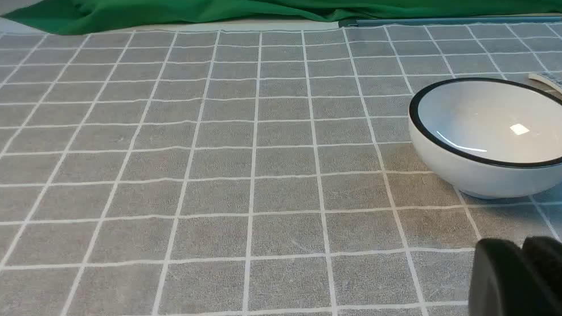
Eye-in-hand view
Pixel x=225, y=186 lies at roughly 37.0 centimeters from the camera.
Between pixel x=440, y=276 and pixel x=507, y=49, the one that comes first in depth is pixel x=440, y=276.
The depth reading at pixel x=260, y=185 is 37.0 centimeters.
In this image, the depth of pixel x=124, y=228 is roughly 33.9 centimeters.
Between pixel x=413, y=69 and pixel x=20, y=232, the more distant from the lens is pixel x=413, y=69.
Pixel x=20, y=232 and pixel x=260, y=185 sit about 15.5 centimeters from each other.
